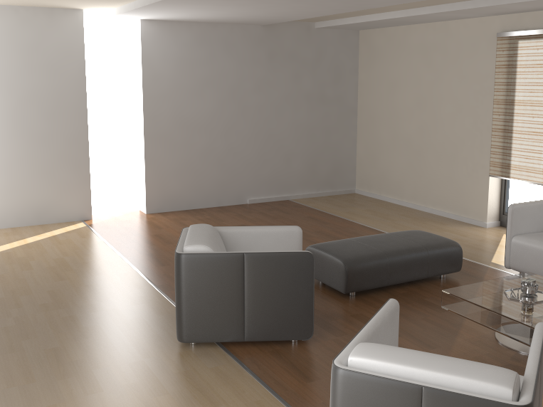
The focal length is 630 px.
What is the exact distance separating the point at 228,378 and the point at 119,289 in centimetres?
193

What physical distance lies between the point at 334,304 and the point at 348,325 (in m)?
0.44

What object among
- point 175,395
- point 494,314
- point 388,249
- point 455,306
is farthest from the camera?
point 388,249

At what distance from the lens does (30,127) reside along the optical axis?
296 inches

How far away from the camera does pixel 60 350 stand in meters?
4.22

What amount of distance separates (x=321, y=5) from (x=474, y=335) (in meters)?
3.59

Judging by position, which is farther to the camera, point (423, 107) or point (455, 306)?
point (423, 107)

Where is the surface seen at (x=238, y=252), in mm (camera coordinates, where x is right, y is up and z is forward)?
(-216, -319, 4107)

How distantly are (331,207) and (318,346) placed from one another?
185 inches

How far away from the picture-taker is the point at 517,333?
12.9 ft

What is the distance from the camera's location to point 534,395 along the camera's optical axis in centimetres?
229

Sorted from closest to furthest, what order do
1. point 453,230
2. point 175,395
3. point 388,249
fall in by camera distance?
point 175,395, point 388,249, point 453,230

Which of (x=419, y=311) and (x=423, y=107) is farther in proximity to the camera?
(x=423, y=107)

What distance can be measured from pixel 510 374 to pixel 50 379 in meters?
2.68

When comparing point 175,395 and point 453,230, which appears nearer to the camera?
point 175,395

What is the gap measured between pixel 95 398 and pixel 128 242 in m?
3.45

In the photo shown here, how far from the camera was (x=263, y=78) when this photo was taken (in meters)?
8.86

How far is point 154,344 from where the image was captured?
170 inches

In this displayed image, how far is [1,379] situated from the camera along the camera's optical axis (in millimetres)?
3819

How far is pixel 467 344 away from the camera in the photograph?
430cm

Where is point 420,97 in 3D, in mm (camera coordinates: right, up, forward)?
(2011, 1429, 8452)

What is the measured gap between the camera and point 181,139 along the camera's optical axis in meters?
8.44

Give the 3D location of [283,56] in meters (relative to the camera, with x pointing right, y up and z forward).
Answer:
(0.17, 2.10, 8.96)
